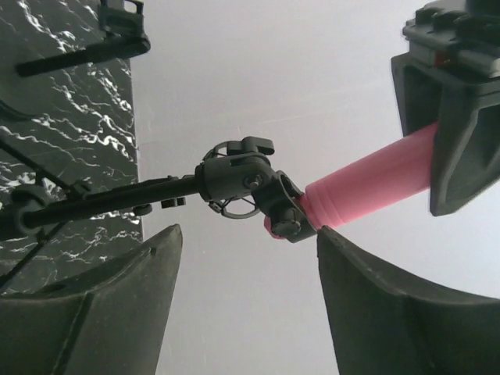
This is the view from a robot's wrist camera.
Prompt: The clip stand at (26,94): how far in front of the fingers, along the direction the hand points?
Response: ~26.5 cm

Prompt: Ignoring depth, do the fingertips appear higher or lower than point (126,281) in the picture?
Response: higher

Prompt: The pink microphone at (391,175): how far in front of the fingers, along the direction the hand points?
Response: ~3.4 cm

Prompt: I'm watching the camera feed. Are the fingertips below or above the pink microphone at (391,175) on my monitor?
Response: below

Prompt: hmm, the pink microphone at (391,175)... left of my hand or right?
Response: right

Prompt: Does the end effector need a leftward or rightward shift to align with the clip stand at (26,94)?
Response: left

